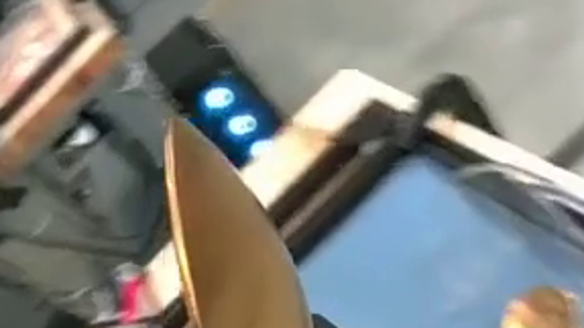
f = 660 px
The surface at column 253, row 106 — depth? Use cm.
208.2 cm.

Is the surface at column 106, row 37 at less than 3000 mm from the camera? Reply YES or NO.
YES.

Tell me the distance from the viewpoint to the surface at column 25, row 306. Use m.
0.519 m.

